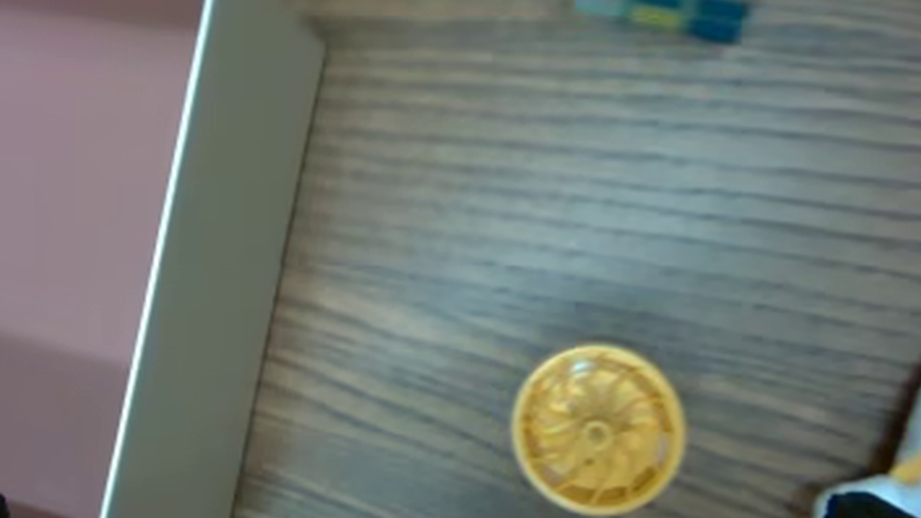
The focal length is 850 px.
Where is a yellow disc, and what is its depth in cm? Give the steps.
Pixel: (597, 412)
Edges: (513, 430), (685, 430)
Size in the image = 685 - 513 = 172 px
Physical size ≈ 5.0 cm
Depth = focal length × physical size / size in the image = 850 × 5.0 / 172 = 24.7 cm
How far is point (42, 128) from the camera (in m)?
0.33
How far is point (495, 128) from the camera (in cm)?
29.1
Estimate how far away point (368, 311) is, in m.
0.29
